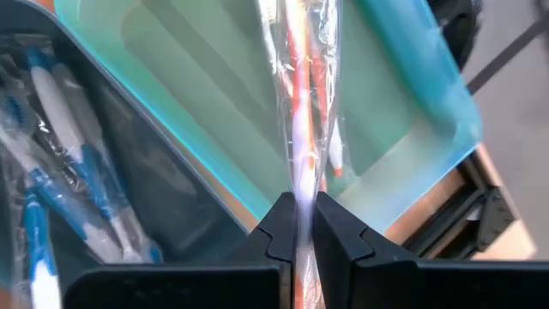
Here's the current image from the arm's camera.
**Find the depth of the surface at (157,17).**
About 19.9 centimetres.

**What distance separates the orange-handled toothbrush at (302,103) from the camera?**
10.2 centimetres.

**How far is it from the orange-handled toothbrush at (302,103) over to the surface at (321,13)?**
Somewhere around 3.5 centimetres.

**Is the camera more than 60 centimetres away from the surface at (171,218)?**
No

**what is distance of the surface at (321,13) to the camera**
It's about 10.4 centimetres away.

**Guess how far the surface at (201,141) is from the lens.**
I'd estimate 22.7 centimetres.

